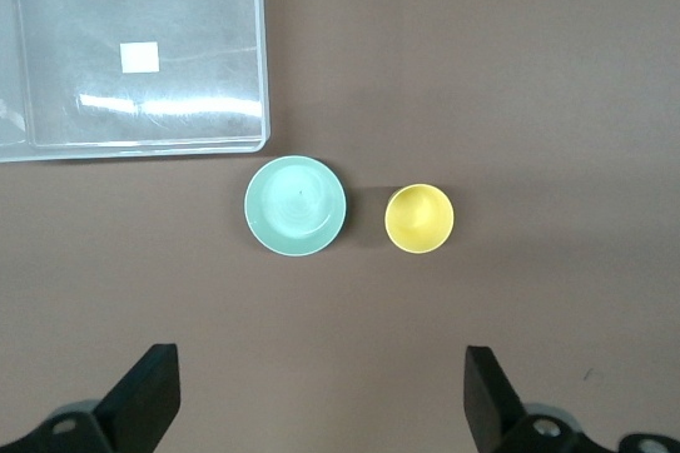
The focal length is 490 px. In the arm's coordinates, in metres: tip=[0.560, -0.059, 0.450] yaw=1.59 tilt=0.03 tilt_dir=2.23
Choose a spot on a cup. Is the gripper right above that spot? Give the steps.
Cup: pixel (418, 217)
Spot straight below the gripper: (337, 218)
Error right in the picture ≈ 0.100 m
Error up in the picture ≈ -0.002 m
Picture right, in the arm's axes = (cos(yaw), sin(yaw)) = (cos(1.59), sin(1.59)) = (-0.019, 1.000)
Picture up, in the arm's axes = (-sin(yaw), cos(yaw)) = (-1.000, -0.019)
Move = error right × picture right + error up × picture up = 0.100 × (-0.019, 1.000) + (-0.002) × (-1.000, -0.019) = (0.000, 0.100) m
Target = tip + move = (0.560, -0.059) + (0.000, 0.100) = (0.560, 0.041) m
Distance to move = √(0.000² + 0.100²) = 0.100 m
Lined up (within 0.02 m)? 0.100 ≥ 0.02, so no
